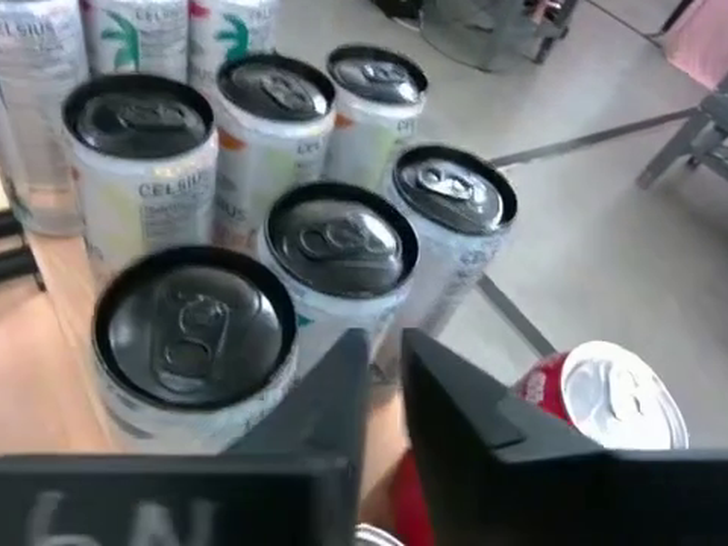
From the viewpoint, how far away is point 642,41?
4.109m

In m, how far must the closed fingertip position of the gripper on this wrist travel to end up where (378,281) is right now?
0.055

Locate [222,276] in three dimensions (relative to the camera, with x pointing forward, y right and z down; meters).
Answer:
(0.145, -0.042, 0.001)

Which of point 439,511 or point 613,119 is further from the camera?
point 613,119

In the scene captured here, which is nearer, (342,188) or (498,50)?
(342,188)

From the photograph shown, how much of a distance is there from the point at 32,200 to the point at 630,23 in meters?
5.154

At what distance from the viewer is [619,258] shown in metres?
2.124

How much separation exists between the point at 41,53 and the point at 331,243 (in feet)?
0.607

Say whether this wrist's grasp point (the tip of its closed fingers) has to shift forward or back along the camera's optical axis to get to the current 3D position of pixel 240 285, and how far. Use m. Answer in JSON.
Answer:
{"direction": "forward", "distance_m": 0.036}

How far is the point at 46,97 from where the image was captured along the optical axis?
245 mm

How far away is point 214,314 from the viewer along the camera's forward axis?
0.448 ft

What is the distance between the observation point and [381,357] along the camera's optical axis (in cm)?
24.7

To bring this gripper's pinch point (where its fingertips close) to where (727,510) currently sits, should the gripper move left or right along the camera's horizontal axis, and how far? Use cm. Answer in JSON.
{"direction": "right", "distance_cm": 2.1}

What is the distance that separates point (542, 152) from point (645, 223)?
59.7 cm

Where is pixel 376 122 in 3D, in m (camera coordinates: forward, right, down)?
(0.240, 0.006, -0.073)

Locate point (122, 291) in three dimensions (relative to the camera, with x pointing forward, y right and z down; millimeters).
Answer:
(134, -67, 5)

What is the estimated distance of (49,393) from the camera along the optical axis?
39.3 cm

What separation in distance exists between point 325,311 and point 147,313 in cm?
5.2

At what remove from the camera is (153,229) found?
7.53 inches

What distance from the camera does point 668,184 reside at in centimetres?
265.5

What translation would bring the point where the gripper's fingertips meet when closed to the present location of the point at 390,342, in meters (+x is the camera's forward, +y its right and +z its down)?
(0.128, 0.006, 0.015)

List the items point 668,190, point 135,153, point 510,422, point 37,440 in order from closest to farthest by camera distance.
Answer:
point 510,422 → point 135,153 → point 37,440 → point 668,190

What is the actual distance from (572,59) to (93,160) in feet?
12.982

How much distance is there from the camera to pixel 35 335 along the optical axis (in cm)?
41.9

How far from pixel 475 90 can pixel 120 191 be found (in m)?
2.934

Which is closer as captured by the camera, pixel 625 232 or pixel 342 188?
pixel 342 188

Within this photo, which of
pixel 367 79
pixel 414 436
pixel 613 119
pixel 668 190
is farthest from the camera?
pixel 613 119
